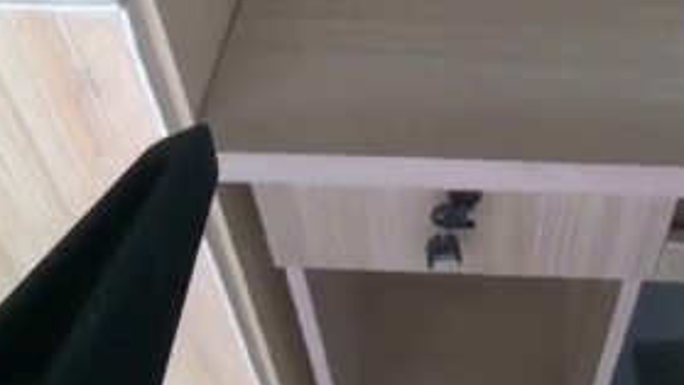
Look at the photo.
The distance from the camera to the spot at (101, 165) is 21.4 inches.
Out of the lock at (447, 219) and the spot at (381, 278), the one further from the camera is the spot at (381, 278).
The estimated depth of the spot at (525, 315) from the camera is 42.0 inches.
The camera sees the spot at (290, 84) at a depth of 21.9 inches.
